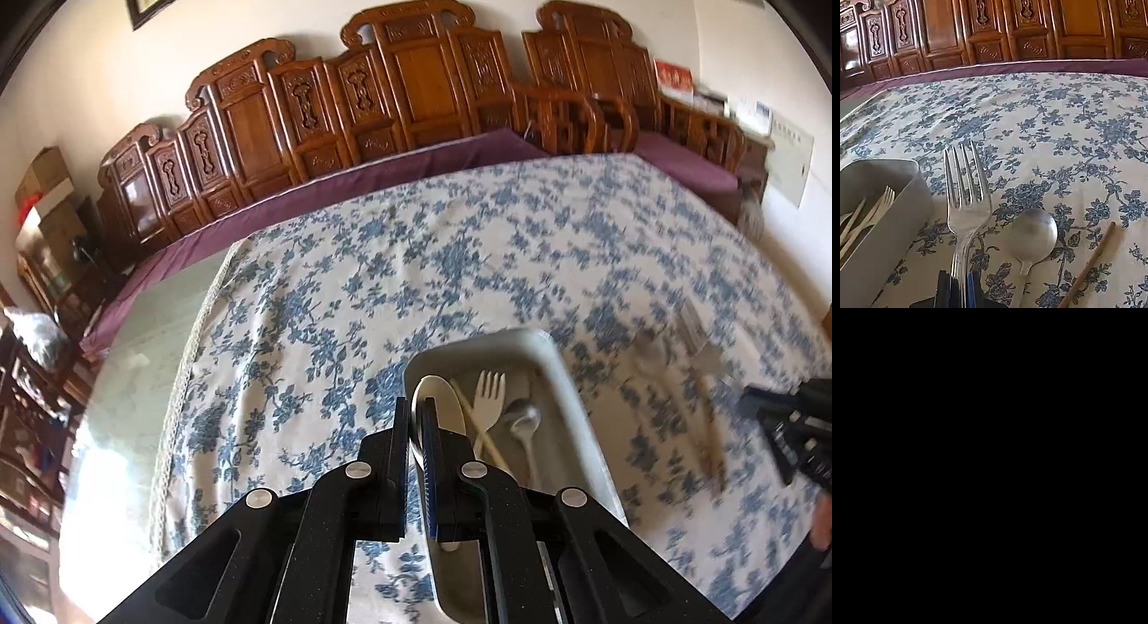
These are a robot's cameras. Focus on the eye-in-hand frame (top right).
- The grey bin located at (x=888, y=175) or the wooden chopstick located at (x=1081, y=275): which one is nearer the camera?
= wooden chopstick
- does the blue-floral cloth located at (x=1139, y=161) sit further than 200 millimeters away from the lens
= Yes
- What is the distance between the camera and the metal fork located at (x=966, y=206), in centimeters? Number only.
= 15.6
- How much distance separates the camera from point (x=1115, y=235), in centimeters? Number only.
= 22.7
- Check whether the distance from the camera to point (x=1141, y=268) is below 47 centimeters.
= Yes
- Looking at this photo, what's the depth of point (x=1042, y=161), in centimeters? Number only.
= 33.9
